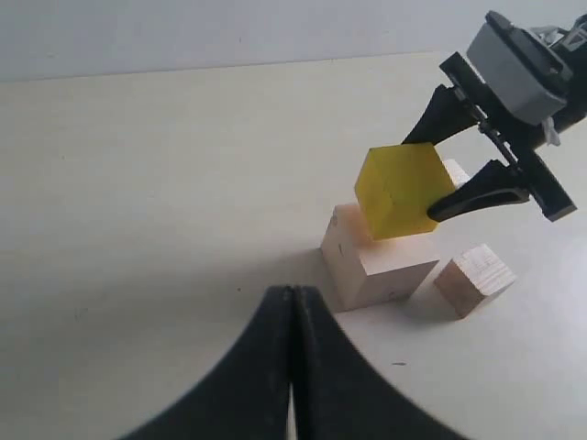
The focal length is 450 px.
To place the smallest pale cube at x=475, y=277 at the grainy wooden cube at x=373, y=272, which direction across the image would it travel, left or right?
Left.
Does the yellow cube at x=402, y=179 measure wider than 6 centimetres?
Yes.
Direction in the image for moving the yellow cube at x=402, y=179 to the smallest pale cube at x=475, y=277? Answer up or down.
Down.
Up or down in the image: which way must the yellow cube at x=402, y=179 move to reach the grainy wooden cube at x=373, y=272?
Down.
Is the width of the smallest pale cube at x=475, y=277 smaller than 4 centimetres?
No.
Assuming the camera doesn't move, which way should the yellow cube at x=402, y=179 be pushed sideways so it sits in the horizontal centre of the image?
Left.
